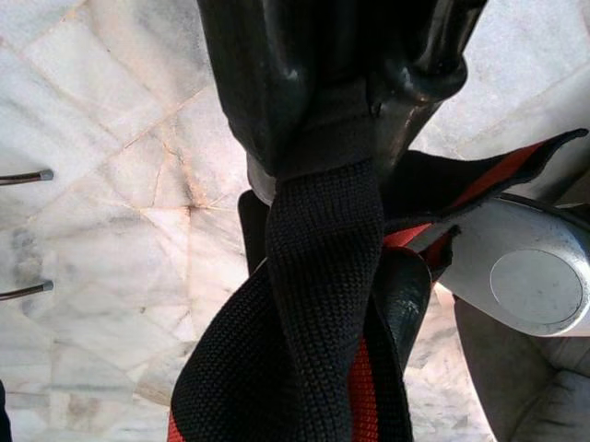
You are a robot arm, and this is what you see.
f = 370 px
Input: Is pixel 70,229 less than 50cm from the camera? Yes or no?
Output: no
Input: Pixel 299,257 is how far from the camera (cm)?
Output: I'd estimate 6.0cm.
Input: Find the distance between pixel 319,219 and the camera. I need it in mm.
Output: Looks like 61mm.
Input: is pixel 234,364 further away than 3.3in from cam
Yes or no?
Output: no
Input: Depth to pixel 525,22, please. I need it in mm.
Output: Roughly 765mm.
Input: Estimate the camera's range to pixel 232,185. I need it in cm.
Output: 98.7cm from the camera.
